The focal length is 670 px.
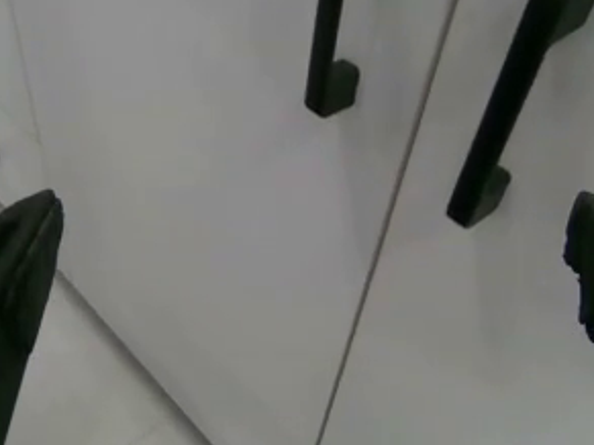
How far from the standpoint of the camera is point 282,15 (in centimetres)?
30.8

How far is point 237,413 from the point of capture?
0.58 metres

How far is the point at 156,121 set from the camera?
44.8cm

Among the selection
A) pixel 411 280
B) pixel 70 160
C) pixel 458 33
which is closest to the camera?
pixel 458 33

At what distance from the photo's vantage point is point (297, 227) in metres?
0.38

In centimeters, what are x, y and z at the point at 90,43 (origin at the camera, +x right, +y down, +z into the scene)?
(-14.8, -12.7, 46.7)

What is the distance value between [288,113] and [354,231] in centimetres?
6.9

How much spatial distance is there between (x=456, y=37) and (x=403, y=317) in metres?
0.15

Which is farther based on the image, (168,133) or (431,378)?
(168,133)

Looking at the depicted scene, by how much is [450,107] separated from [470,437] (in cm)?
18.2

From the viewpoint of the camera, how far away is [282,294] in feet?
1.40

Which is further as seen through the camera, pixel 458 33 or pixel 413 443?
pixel 413 443

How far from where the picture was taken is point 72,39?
1.592ft

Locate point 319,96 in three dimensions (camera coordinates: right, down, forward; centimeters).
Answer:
(0.9, -5.3, 28.5)

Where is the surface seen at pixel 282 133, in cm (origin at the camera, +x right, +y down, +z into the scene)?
(-0.9, -4.6, 34.9)

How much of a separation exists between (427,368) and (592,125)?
16.9 centimetres

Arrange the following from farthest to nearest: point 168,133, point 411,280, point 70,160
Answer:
point 70,160
point 168,133
point 411,280

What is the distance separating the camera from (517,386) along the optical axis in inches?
12.00

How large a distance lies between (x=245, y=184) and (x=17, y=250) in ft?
0.97

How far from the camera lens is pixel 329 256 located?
0.37 metres

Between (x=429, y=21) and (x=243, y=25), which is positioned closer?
(x=429, y=21)

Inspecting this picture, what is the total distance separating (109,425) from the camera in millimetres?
782

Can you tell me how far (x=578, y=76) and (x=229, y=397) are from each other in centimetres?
43.8
